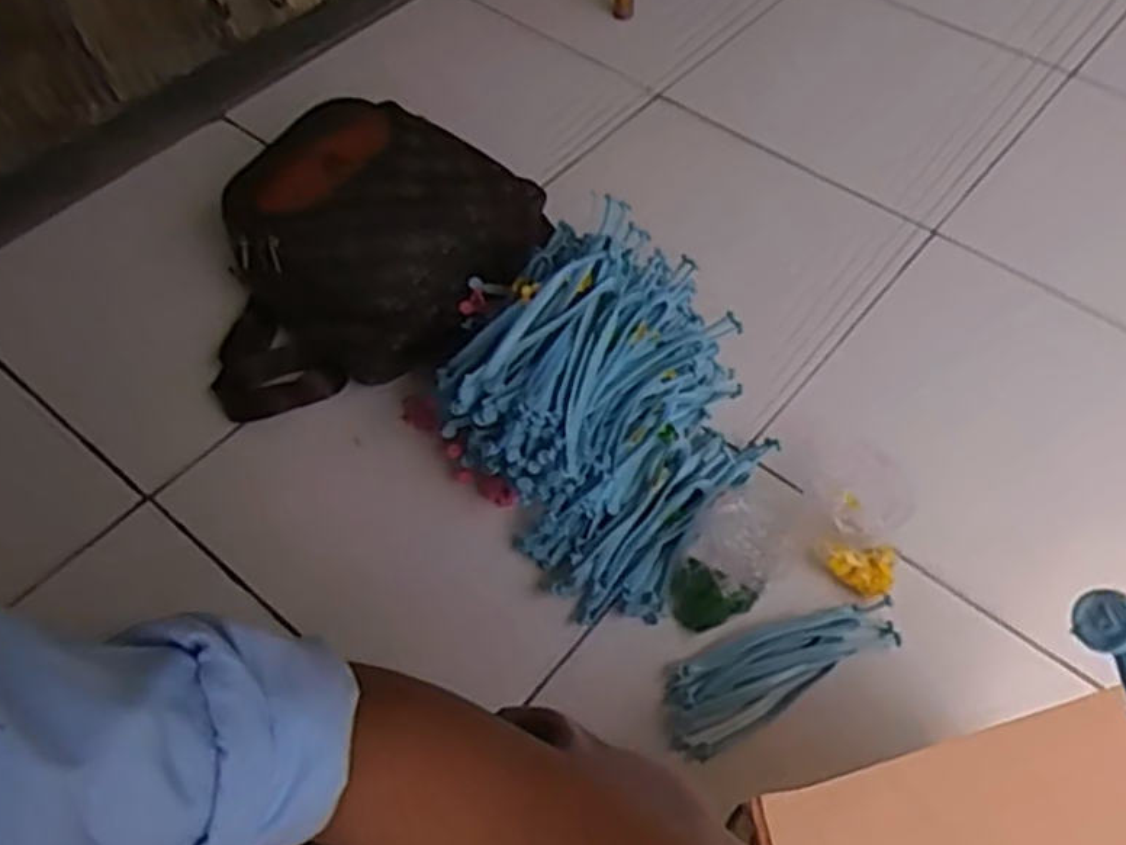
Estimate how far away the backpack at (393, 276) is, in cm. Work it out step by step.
Endpoints: (224, 228), (551, 228)
Real size ≈ 32.8 cm
Apparent size = 551 - 224 = 327 px
Focal length ≈ 930 px
Distance = focal length × real size / apparent size = 930 × 32.8 / 327 = 93.3 cm
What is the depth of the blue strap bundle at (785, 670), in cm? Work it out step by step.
Endpoints: (664, 733), (886, 599)
Real size ≈ 21.5 cm
Apparent size = √((886 - 664)² + (733 - 599)²) = 259 px
Distance = focal length × real size / apparent size = 930 × 21.5 / 259 = 77.2 cm
